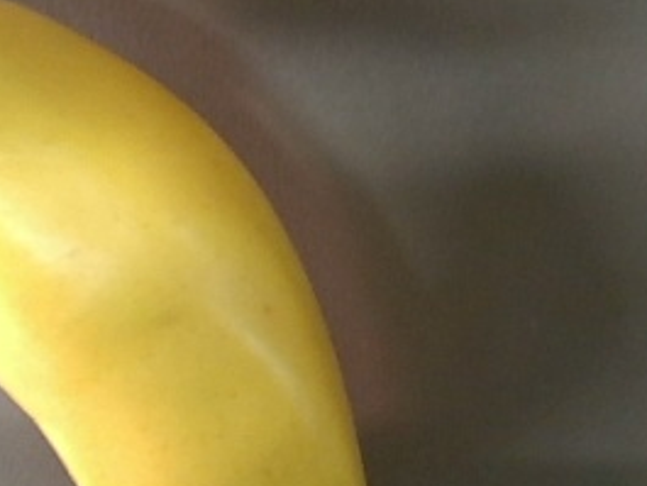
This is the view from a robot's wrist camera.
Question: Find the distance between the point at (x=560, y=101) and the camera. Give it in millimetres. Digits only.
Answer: 129

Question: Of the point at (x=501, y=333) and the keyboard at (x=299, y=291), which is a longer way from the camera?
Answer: no keyboard in view

